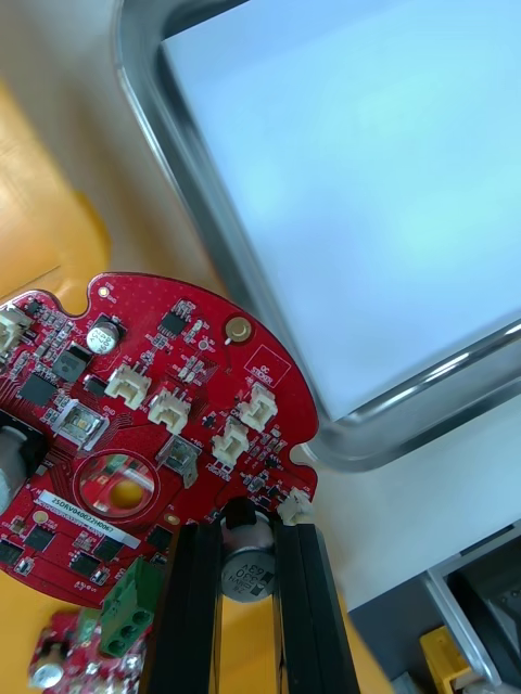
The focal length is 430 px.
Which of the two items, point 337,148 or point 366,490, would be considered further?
point 366,490

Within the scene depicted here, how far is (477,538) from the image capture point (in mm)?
318

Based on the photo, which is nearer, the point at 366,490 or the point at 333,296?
the point at 333,296

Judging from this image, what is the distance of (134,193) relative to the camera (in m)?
0.202

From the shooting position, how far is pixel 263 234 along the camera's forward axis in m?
0.217

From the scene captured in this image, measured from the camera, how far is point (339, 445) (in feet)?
0.805

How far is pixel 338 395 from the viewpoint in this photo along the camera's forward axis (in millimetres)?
255

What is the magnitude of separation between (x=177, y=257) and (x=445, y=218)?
147 millimetres

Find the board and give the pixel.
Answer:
(163, 423)

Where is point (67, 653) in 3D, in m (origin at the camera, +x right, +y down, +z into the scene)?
(-0.115, 0.201, 0.267)

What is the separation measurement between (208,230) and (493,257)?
16.8cm

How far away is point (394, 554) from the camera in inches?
12.12

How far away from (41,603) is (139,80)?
0.298 metres

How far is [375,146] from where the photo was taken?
0.213 meters

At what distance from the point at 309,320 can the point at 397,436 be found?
0.280 feet

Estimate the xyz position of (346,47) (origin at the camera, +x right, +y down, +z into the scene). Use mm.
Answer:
(45, -135, 197)

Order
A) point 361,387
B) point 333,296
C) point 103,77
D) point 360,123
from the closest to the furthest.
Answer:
1. point 103,77
2. point 360,123
3. point 333,296
4. point 361,387

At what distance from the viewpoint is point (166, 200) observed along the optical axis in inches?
8.11
